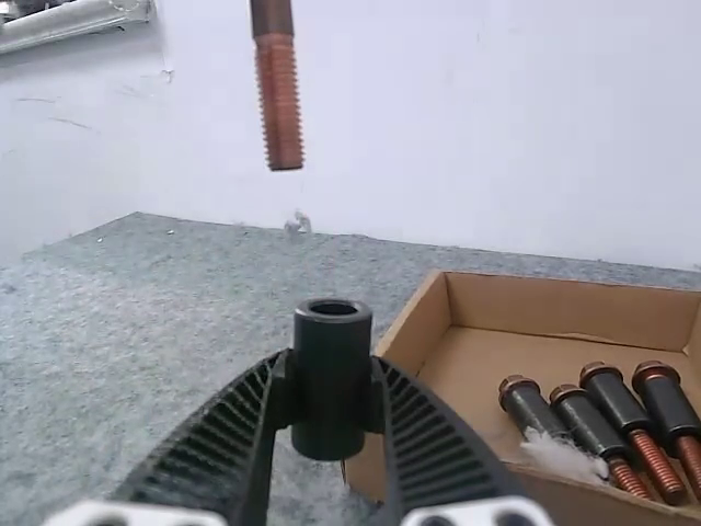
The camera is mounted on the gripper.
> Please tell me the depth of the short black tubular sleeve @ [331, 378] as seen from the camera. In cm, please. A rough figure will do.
12
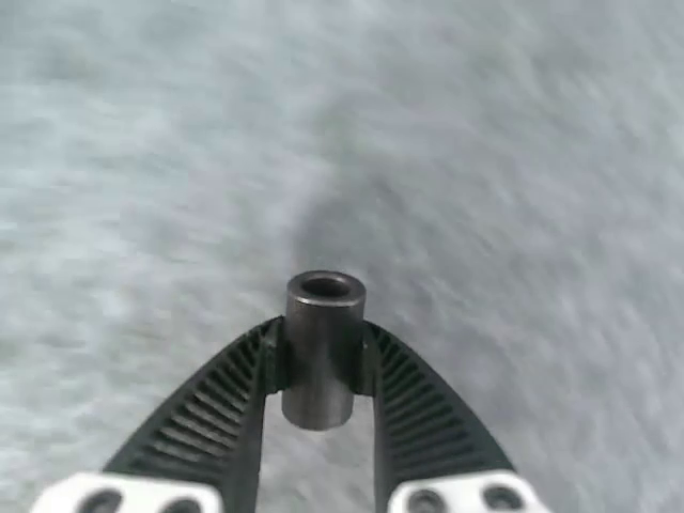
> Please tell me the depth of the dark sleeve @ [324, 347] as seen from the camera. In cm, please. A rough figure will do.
11
